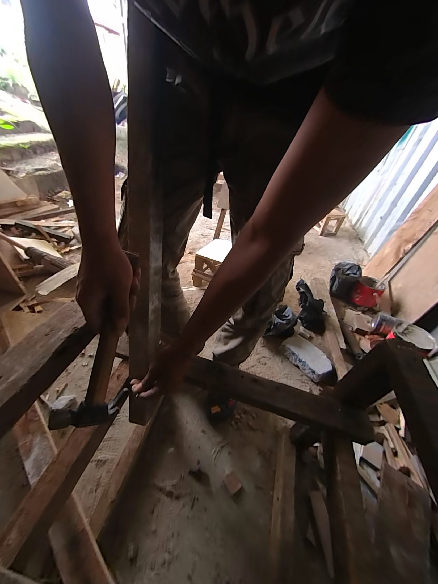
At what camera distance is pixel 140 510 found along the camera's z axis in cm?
55.7

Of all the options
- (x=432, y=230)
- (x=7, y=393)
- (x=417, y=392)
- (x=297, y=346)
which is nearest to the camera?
(x=7, y=393)

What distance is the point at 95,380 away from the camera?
0.298m

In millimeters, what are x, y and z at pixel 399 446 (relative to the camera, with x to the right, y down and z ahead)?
(604, 517, 705)

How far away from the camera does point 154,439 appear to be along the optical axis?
682 millimetres

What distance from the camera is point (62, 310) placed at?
322mm

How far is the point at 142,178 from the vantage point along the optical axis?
0.361 m

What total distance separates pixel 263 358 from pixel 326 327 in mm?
372

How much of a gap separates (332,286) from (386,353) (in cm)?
104.6

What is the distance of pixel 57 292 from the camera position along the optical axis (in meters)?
1.092

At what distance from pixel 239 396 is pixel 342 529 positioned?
0.248m

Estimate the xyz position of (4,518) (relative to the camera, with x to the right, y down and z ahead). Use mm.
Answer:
(-536, 567, 528)

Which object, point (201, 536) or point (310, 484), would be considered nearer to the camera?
point (201, 536)

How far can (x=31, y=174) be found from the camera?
1.960m

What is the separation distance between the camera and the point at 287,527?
521 mm

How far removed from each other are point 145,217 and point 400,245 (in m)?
1.519

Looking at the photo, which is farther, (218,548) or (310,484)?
(310,484)

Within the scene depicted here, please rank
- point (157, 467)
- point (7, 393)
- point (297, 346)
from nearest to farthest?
point (7, 393), point (157, 467), point (297, 346)

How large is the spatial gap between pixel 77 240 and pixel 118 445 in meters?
1.368

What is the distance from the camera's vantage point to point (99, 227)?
0.274m

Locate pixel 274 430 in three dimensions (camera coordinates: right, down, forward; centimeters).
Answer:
(19.5, 48.6, 74.3)

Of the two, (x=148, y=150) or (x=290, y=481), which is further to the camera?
(x=290, y=481)

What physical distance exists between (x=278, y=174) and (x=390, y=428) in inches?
37.96
